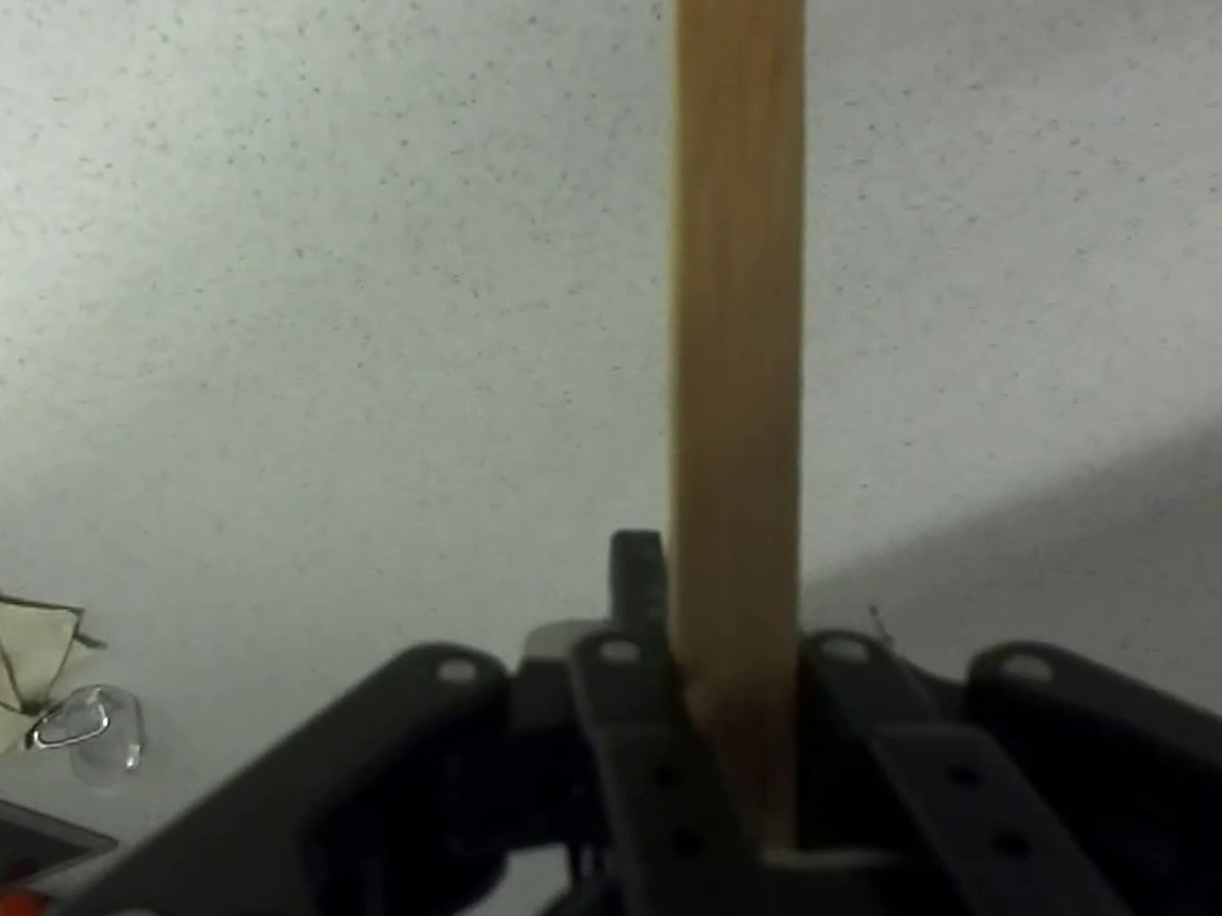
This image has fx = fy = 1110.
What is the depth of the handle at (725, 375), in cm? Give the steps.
Real size: about 1.4 cm
Edges: (670, 375), (801, 376)
Size in pixels = sqrt((801 - 670)^2 + (376 - 375)^2) = 131 px
Depth = focal length * real size / size in pixels = 1110 * 1.4 / 131 = 11.9 cm
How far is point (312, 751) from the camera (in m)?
0.108
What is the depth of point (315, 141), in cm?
32.9
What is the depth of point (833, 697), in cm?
11.7
